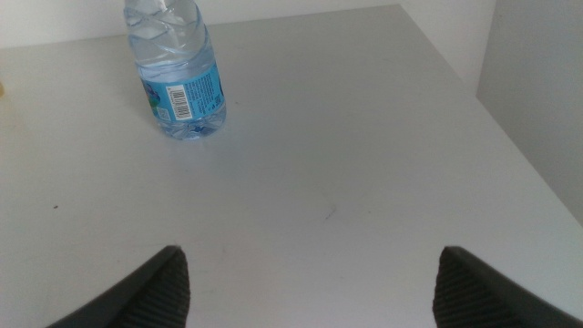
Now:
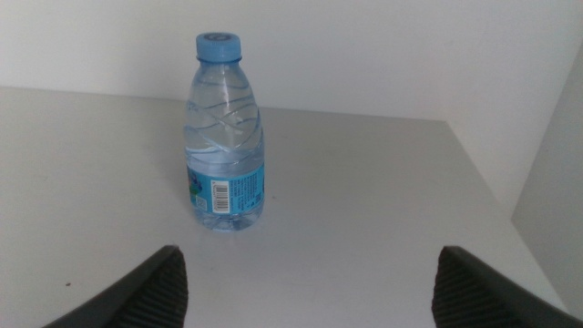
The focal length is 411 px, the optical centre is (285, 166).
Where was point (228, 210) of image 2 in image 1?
[190, 116]
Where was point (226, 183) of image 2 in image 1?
[181, 87]
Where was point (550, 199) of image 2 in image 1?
[509, 63]
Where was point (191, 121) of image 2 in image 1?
[132, 29]
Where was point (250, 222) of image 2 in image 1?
[216, 127]
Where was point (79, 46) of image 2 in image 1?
out of view
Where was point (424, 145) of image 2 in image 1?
[378, 30]
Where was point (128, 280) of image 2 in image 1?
on the gripper
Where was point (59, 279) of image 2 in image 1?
[42, 205]
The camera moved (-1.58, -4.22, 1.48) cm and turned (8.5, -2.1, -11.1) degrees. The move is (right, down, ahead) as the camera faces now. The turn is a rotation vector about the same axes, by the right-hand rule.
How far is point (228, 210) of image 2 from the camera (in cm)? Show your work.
In image 1: (190, 116)
Lens distortion: small
Corrected for the turn = (190, 116) rotated by (-8.5, 2.1, 11.1) degrees = (212, 161)
Parallax in y = 161 - 210 = -49 px
Pixels from centre = 161 - 166 = -5 px
Depth = (focal length · move down - pixels from centre · move ahead) / parallax = (411 · (-4.22) - (-5) · 1.48) / (-49) = (-1734.42 - (-7.4)) / (-49) = -1727.02 / (-49) = 35.2 cm
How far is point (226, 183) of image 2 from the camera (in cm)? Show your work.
In image 1: (181, 87)
Lens distortion: small
Corrected for the turn = (181, 87) rotated by (-8.5, 2.1, 11.1) degrees = (210, 132)
Parallax in y = 132 - 183 = -51 px
Pixels from centre = 132 - 166 = -34 px
Depth = (focal length · move down - pixels from centre · move ahead) / parallax = (411 · (-4.22) - (-34) · 1.48) / (-51) = (-1734.42 - (-50.32)) / (-51) = -1684.1 / (-51) = 33.0 cm
